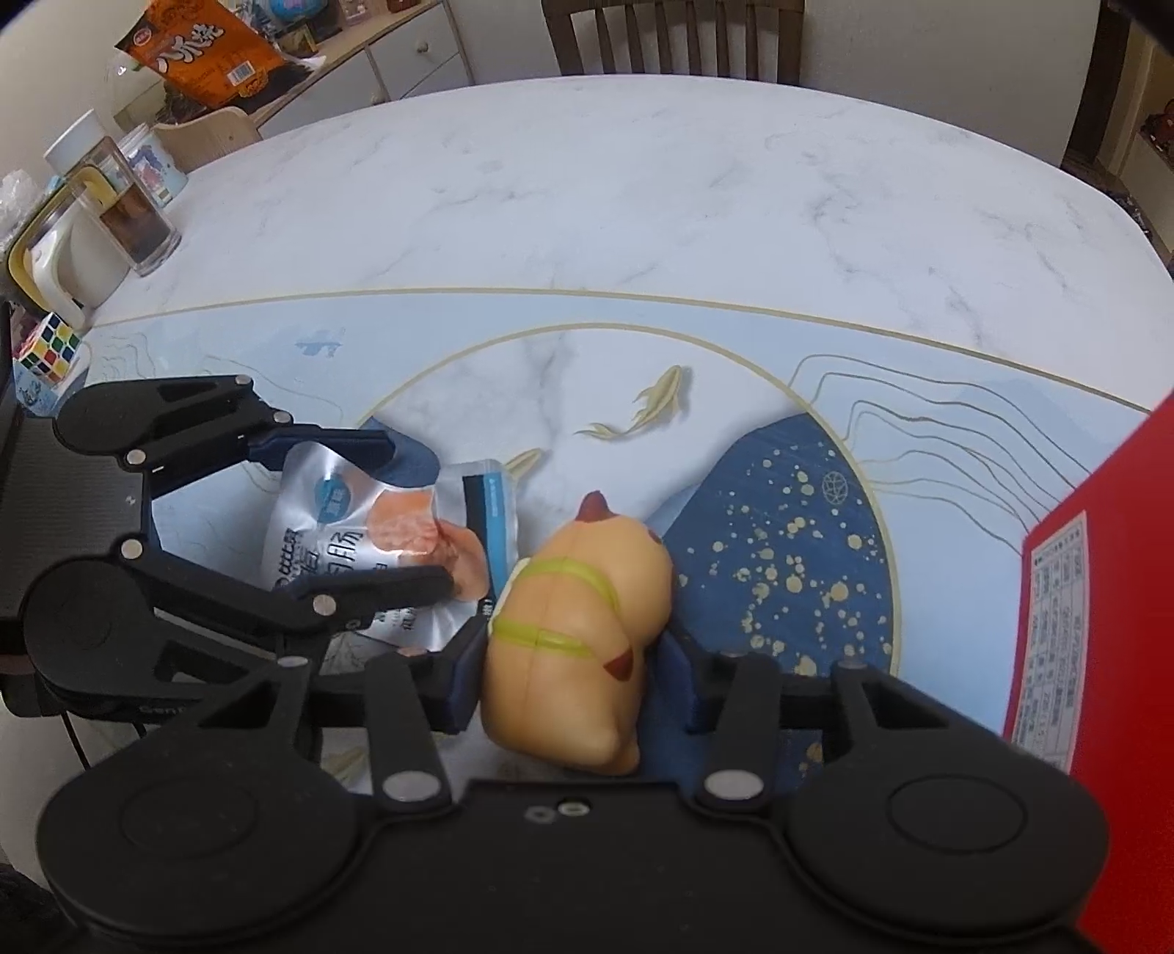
Ignore everything else; how wide is the tan squishy toy (cm)? Number only.
3.7
Give me the depth of the tan squishy toy. Answer in cm. Number only.
12.0
